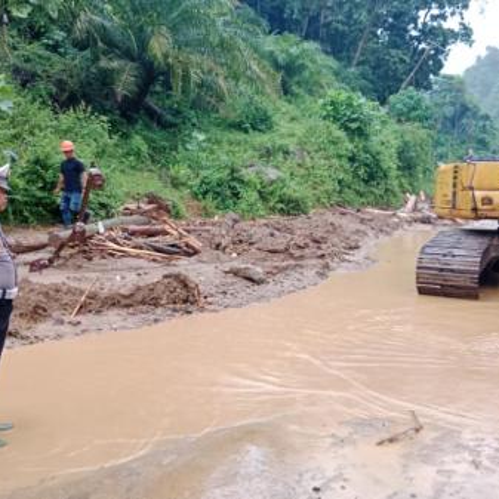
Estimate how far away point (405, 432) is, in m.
4.621
